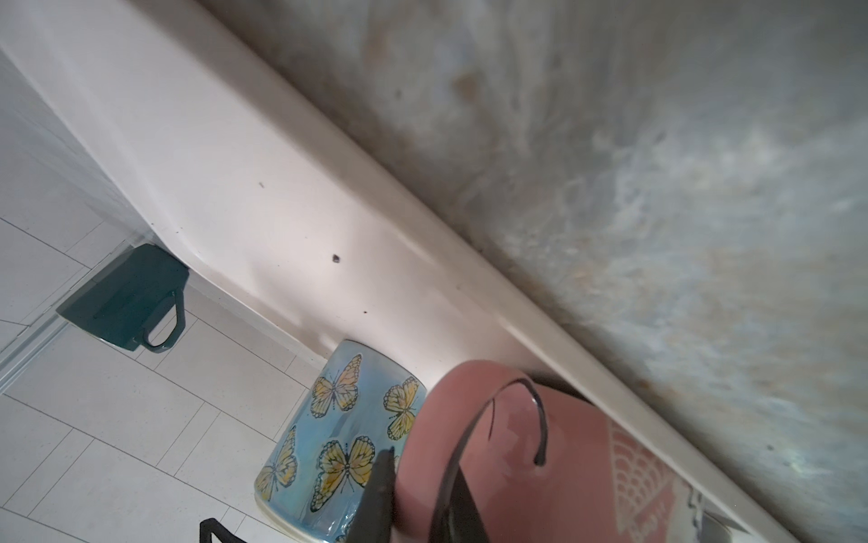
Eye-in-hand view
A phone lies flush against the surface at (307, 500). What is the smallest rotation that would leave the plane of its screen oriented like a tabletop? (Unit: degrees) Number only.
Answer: 87
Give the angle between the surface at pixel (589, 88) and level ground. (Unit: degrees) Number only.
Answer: 0
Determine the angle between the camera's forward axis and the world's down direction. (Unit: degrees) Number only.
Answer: 60
